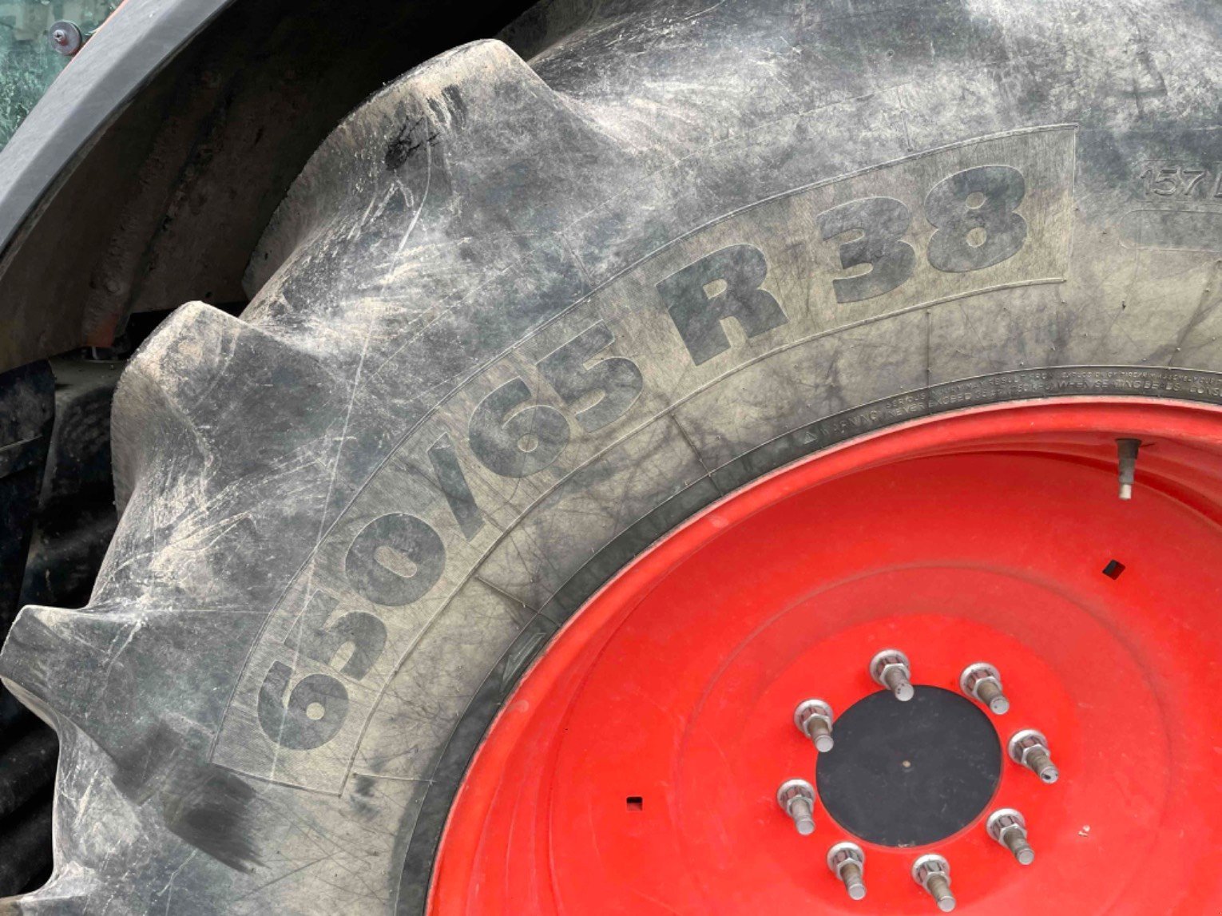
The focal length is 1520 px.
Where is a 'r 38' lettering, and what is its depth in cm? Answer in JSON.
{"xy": [873, 246], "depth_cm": 135.4}
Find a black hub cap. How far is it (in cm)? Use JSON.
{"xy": [910, 767], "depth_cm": 163.1}
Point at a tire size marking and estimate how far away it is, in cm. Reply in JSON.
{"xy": [621, 401], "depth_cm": 136.9}
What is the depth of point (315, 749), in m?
1.41
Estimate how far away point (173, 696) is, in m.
1.36
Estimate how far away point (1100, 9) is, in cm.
135.4
